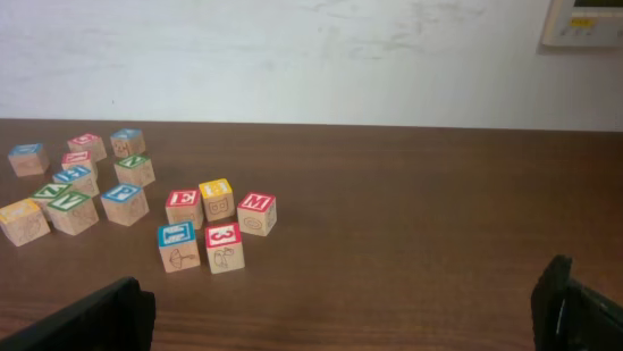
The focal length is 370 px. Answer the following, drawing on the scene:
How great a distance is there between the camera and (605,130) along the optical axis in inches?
24.04

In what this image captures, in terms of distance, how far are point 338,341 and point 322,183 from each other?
0.222m

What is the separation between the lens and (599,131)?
2.015 ft

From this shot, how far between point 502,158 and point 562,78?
18.5 centimetres

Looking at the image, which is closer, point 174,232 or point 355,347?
point 355,347

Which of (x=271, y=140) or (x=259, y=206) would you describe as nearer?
(x=259, y=206)

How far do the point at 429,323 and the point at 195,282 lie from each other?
0.199m

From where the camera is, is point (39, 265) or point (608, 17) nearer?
point (39, 265)

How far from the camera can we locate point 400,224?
0.396m

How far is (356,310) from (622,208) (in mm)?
359

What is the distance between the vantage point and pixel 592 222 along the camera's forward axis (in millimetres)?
397

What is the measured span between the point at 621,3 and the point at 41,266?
78.5 cm

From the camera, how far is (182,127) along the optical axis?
0.616 metres

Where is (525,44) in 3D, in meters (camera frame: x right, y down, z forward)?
(0.330, -0.201, 0.546)

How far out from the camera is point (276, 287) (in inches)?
12.66

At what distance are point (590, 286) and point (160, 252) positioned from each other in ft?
1.301

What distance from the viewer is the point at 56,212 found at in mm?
373

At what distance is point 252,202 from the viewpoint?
376 millimetres

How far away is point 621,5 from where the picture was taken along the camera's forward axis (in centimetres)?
50.6

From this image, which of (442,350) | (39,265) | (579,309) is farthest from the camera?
(39,265)

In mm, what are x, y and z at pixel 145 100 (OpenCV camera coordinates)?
(-278, -126, 623)

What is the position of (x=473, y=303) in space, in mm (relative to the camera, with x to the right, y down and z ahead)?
(136, 107, 304)

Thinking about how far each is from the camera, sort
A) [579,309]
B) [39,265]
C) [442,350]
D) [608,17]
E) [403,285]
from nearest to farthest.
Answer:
[579,309], [442,350], [403,285], [39,265], [608,17]
